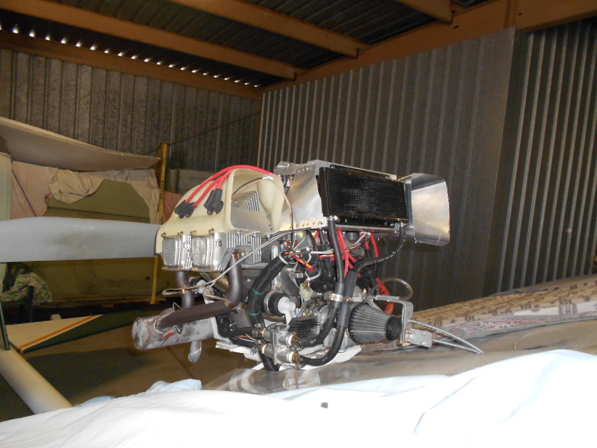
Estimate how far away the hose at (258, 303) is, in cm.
96.0
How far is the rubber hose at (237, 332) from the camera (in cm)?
92.5
